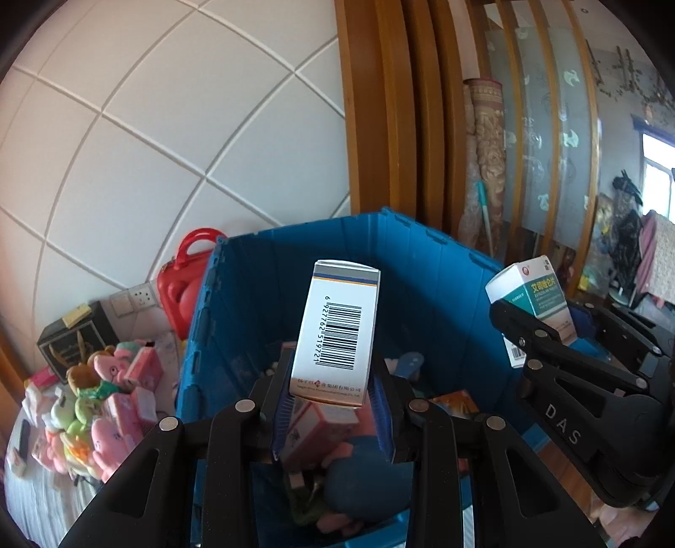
Question: Measure longest side of the barcode at pixel [343, 318].
Answer: Around 0.025 m, longest side.

Question: Is it the barcode at pixel [343, 318] or the blue crate that's farther from the camera?
Answer: The farther one is the blue crate.

Question: Find the true width of the barcode at pixel [343, 318].
Answer: Best guess: 0.015 m.

